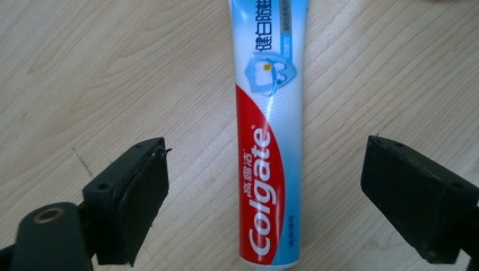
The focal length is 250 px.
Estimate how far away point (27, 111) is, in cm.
21.3
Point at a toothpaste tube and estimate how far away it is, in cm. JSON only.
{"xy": [268, 20], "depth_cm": 15.9}
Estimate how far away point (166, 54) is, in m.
0.19
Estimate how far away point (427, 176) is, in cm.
6.8
